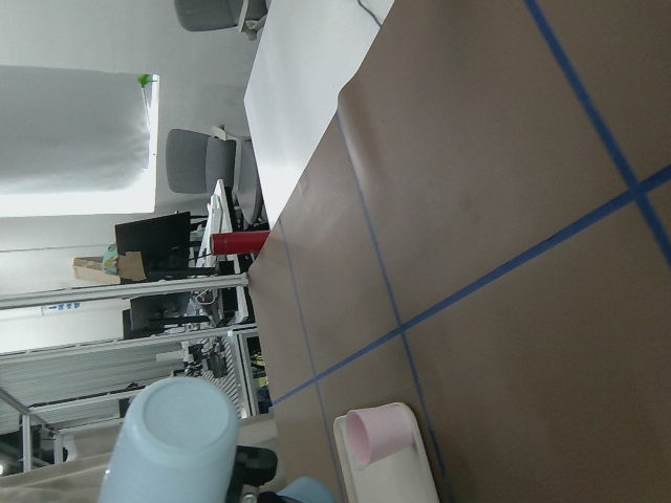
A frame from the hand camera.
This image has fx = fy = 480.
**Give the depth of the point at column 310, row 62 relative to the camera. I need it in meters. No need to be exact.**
1.20 meters

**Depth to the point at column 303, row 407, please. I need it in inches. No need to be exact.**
45 inches

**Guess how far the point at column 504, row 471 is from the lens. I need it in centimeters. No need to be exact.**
54 centimeters

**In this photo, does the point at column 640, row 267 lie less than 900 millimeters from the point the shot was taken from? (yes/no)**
Yes

